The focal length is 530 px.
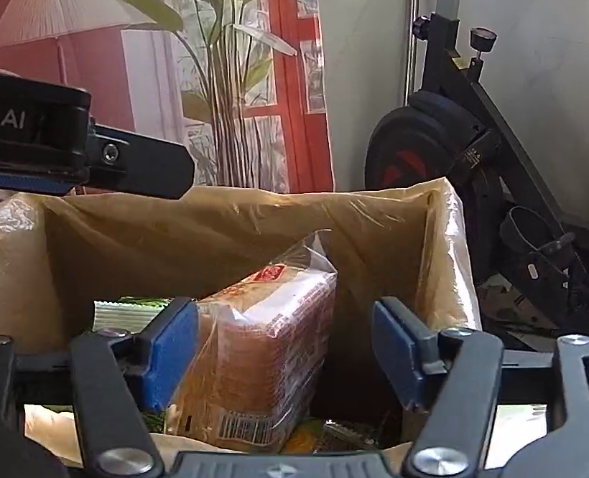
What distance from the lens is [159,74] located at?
0.856 meters

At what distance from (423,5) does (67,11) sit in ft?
3.341

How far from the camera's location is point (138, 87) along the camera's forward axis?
846 mm

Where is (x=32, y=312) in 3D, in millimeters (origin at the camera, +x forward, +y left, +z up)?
(353, 188, -57)

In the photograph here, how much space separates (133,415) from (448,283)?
0.134m

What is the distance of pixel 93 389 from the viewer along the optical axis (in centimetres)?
7.5

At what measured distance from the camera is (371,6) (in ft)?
4.446

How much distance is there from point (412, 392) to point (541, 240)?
0.761 meters

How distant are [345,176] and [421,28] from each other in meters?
0.507

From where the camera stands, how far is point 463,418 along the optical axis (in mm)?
69

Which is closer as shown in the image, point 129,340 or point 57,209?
point 129,340

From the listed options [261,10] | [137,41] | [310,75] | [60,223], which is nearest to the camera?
[60,223]

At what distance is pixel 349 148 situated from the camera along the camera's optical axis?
1.458 metres

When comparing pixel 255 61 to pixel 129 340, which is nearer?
pixel 129 340

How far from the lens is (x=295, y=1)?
36.50 inches

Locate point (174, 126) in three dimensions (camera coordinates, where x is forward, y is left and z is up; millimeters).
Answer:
(904, 210, 194)

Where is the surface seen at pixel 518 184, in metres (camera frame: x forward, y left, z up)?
(0.975, -0.435, 0.099)

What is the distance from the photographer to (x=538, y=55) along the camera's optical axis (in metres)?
1.123

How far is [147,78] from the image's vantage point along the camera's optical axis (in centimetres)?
84.9

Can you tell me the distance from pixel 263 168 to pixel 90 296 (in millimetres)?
682

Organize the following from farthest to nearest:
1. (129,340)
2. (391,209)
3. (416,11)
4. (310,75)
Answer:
(416,11) > (310,75) > (391,209) > (129,340)

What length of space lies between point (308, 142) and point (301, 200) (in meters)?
0.756

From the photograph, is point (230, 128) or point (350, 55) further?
point (350, 55)
